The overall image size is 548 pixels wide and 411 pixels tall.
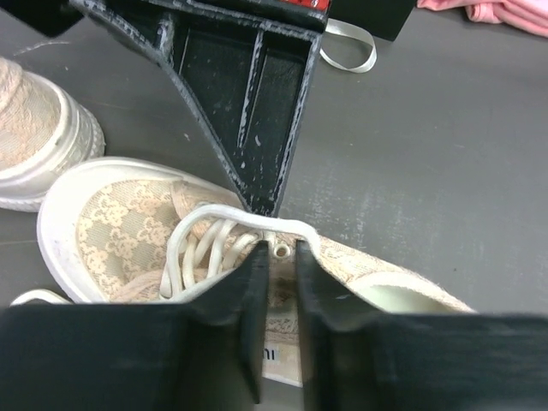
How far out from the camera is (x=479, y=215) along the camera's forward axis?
24.7 cm

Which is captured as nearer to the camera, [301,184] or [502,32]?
[301,184]

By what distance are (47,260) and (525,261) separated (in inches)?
12.00

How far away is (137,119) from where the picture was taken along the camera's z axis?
0.241 m

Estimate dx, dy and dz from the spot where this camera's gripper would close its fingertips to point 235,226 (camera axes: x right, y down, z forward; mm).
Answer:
(-22, -9, 15)

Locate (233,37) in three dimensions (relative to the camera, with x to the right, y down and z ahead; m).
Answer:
(-0.018, -0.069, 0.135)

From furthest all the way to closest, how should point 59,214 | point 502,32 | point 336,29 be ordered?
point 502,32, point 336,29, point 59,214

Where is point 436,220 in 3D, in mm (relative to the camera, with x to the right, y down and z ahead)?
(115, 10, 242)

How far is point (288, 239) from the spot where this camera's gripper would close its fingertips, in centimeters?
1.0

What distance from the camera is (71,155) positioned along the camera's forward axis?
195 mm

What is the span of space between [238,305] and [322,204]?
16.4 cm

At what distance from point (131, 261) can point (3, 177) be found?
0.269 ft

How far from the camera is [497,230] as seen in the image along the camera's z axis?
0.245 m

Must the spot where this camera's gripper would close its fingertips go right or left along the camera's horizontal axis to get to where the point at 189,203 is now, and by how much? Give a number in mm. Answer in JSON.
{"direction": "left", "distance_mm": 47}

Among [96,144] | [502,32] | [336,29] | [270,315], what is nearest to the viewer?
[270,315]

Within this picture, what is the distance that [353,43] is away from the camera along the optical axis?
0.919ft

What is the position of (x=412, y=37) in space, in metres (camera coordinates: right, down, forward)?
(0.117, -0.147, 0.289)

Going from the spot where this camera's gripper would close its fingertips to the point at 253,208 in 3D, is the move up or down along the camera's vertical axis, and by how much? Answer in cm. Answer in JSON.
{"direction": "up", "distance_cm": 1.8}

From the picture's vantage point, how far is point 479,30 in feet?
0.982

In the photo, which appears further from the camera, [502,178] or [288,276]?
[502,178]

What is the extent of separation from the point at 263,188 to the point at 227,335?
0.341 ft

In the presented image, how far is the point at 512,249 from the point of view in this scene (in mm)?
241

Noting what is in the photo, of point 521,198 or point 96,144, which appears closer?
point 96,144

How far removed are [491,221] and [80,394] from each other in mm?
279

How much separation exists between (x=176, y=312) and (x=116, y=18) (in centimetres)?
13.3

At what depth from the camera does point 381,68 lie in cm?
27.6

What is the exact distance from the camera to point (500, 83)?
0.933 feet
